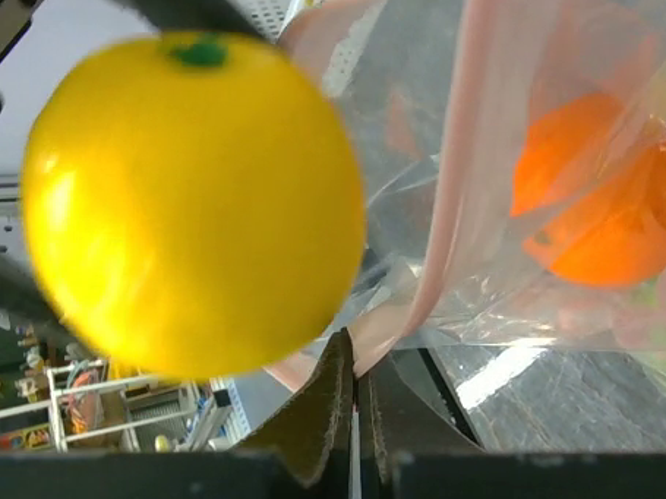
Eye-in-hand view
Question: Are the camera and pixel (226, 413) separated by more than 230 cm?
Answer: no

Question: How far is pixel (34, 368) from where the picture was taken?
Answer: 402.6 cm

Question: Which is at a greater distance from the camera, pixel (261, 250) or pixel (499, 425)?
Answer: pixel (499, 425)

